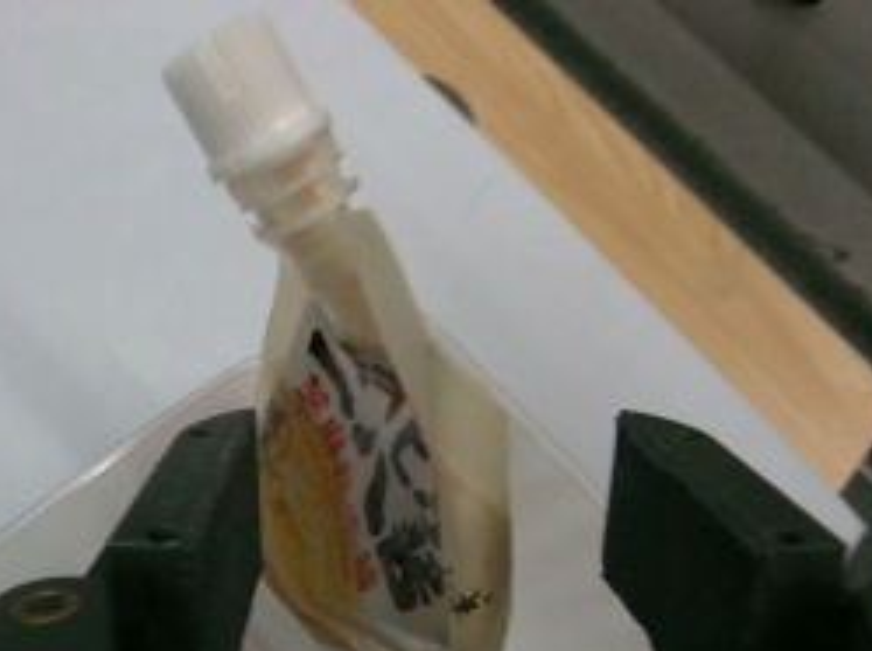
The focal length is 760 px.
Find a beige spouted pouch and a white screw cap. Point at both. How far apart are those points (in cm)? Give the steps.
Beige spouted pouch: at (383, 470), depth ≈ 13.7 cm
White screw cap: at (232, 82), depth ≈ 9.8 cm
Offset in the image plane ≈ 5.6 cm
Depth offset = 13.7 − 9.8 = 3.9 cm
Total distance = √(offset in the image plane² + depth offset²) = √(5.6² + 3.9²) = 6.8 cm
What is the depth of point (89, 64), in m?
0.292
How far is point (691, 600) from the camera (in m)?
0.081
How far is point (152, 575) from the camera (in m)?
0.070
